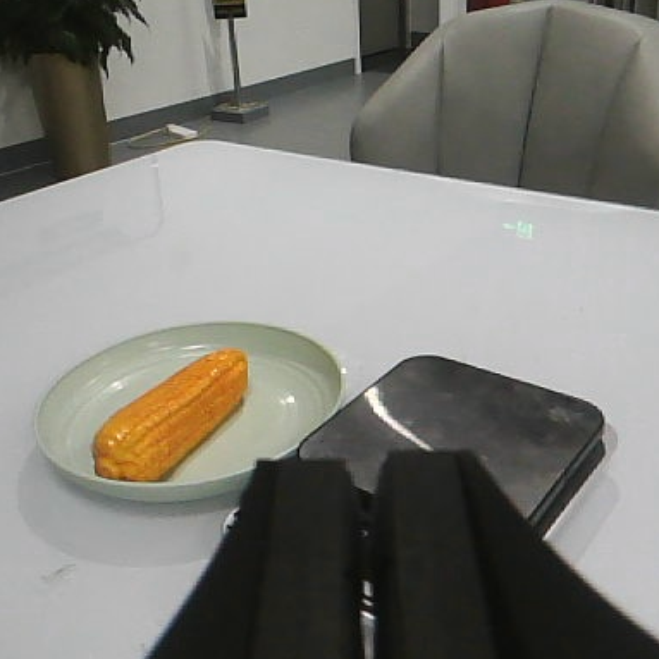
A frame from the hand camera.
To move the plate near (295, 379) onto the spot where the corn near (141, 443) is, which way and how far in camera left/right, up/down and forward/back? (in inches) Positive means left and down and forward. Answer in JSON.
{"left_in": 3.1, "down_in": 0.9, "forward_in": -4.5}

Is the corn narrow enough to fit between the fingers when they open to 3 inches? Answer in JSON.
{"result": true}

